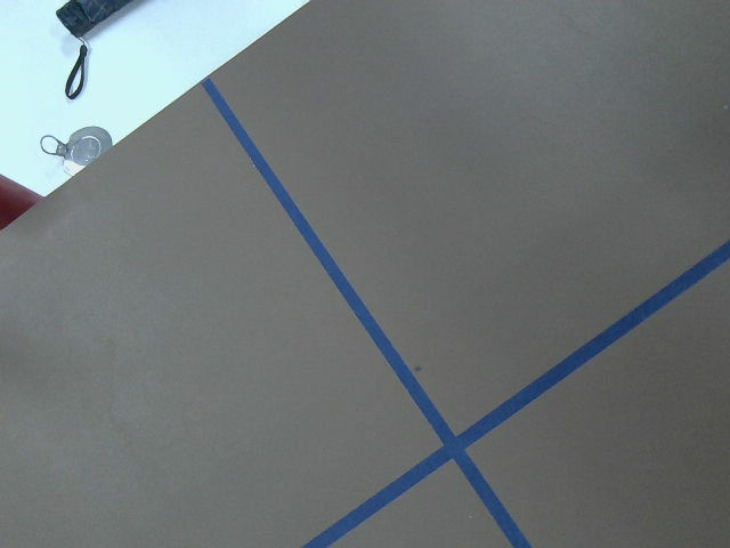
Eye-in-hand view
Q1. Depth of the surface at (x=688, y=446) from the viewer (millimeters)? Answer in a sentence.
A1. The depth of the surface at (x=688, y=446) is 346 mm.

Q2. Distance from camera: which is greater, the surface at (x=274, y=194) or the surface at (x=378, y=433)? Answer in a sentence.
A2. Seen from the camera, of the surface at (x=274, y=194) and the surface at (x=378, y=433) the further one is the surface at (x=274, y=194).

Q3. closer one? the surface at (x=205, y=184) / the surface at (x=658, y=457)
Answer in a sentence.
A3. Looking at the surface at (x=205, y=184) and the surface at (x=658, y=457), what sits nearer the lens is the surface at (x=658, y=457).

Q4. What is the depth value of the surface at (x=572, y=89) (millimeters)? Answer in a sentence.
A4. The surface at (x=572, y=89) appears at a camera distance of 429 mm.

